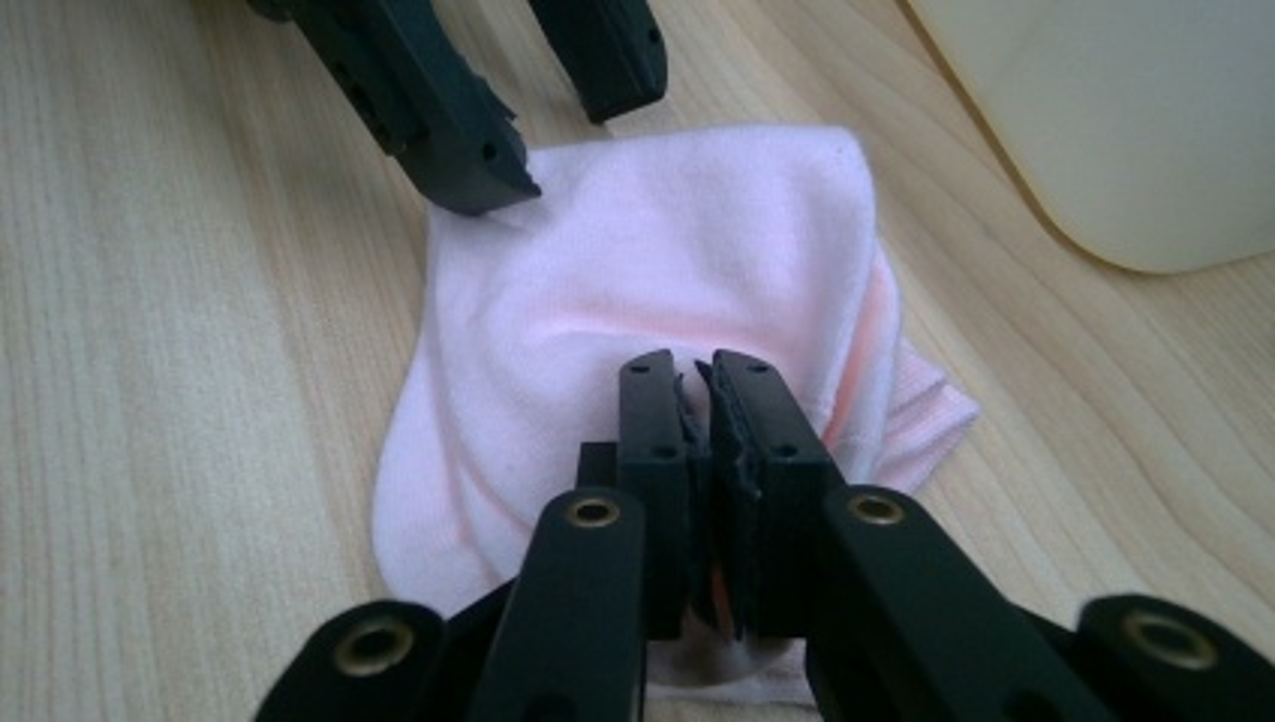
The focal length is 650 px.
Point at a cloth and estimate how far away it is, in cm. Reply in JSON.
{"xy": [648, 257], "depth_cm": 10.4}
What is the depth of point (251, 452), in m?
0.11
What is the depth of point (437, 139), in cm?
11.2
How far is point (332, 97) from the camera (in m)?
0.14
